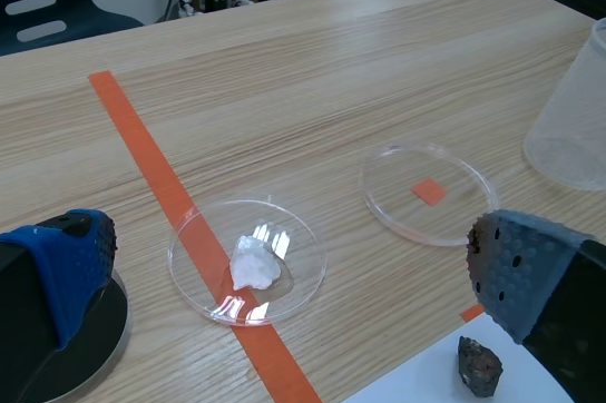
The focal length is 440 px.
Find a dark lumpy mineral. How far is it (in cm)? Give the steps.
Location: (478, 363)
Edge pixels: (480, 344), (480, 396)
Size in pixels = 396 - 344 = 52 px
True size ≈ 2.5 cm
Distance = focal length * true size / size in pixels = 440 * 2.5 / 52 = 21.2 cm
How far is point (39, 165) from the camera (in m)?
0.30
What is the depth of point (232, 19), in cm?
44.9
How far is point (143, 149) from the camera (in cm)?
31.5
